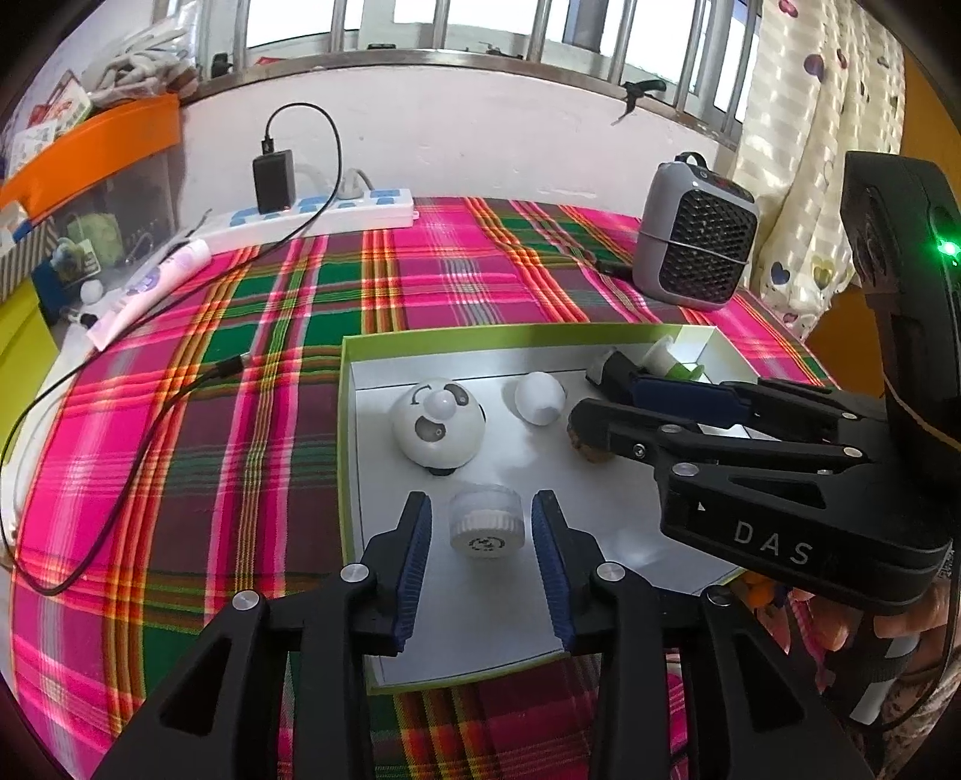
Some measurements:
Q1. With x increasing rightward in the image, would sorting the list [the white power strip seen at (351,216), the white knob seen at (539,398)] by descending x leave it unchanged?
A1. No.

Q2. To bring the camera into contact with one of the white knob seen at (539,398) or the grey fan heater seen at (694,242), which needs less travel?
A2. The white knob.

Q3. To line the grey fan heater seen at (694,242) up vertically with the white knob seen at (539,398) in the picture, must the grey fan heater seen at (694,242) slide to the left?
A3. Yes.

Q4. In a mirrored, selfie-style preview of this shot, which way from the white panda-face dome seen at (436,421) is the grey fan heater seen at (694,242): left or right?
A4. Left.

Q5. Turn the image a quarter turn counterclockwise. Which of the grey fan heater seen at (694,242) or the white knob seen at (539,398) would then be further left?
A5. The grey fan heater.

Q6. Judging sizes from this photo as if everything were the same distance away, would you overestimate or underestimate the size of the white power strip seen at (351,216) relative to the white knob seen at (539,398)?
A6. Underestimate.

